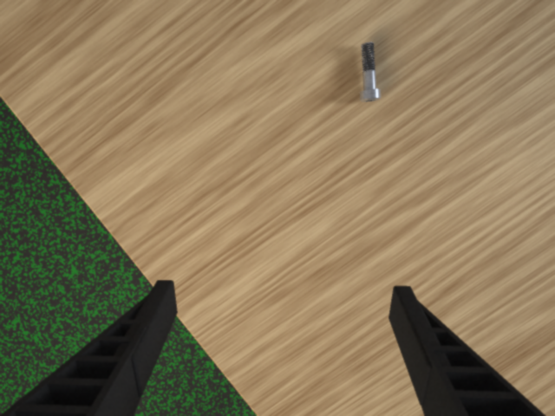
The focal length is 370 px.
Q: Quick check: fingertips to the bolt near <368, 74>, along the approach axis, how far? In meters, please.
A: Approx. 0.117m.
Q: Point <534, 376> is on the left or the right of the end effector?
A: Easy: right.
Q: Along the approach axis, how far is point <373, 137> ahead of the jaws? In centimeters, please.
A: I'd say 11.7cm.
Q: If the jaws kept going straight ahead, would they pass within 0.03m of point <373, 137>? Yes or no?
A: No.
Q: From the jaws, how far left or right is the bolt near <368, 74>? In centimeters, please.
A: From here, 4.8cm right.
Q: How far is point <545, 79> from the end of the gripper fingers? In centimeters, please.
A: 22.0cm, roughly.
